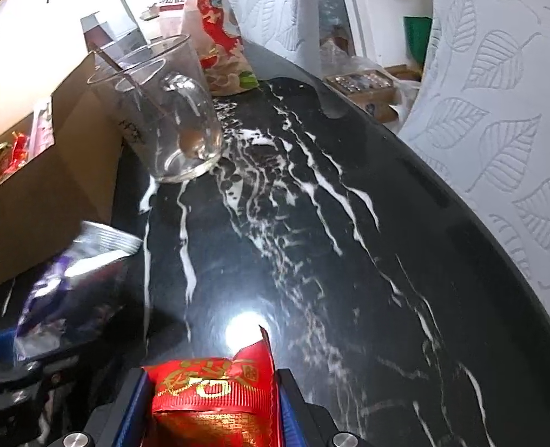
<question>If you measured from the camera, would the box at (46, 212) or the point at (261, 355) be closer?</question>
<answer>It looks like the point at (261, 355) is nearer.</answer>
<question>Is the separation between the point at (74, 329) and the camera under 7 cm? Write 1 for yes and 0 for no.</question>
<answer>0</answer>
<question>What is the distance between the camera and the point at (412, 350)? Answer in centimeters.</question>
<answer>13.5 cm from the camera.</answer>
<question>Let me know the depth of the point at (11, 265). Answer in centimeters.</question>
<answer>Looks like 22.9 cm.</answer>
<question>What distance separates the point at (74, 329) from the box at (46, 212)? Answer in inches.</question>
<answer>That's roughly 5.0 in.</answer>
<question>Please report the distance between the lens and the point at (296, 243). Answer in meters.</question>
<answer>It's about 0.195 m away.</answer>
